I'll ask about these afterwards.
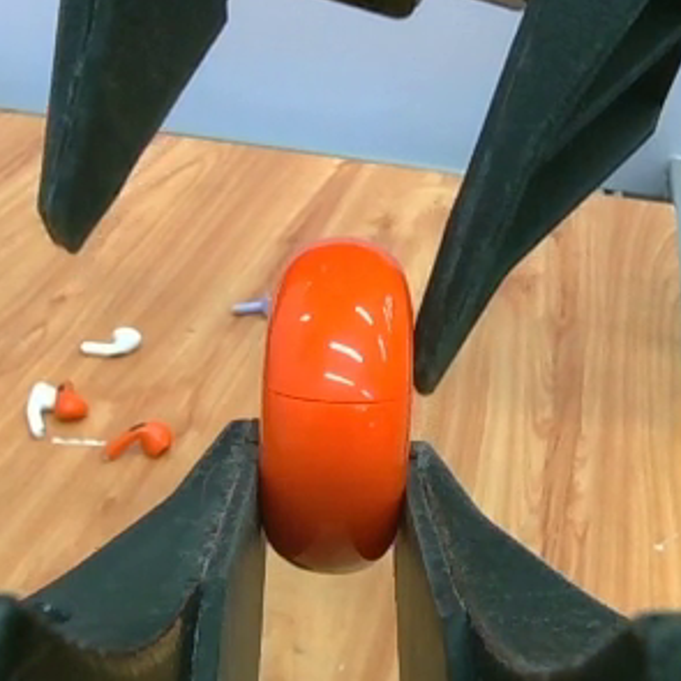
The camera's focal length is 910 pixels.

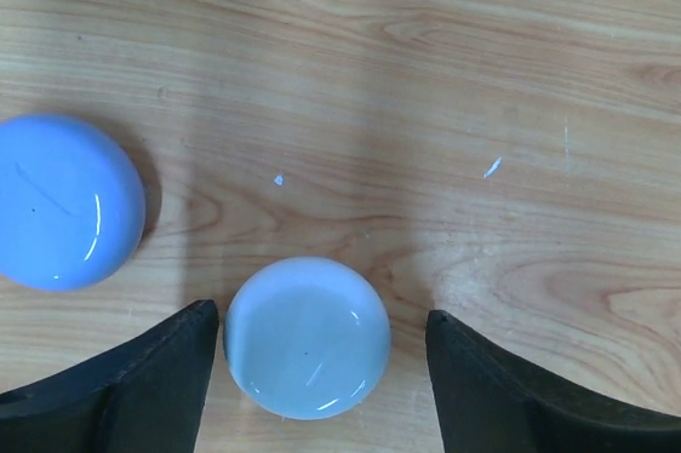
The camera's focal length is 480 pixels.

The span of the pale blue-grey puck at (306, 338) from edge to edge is 4.8 centimetres.
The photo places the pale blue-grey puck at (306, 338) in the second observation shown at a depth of 13.2 centimetres.
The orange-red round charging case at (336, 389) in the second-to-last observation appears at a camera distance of 11.2 centimetres.
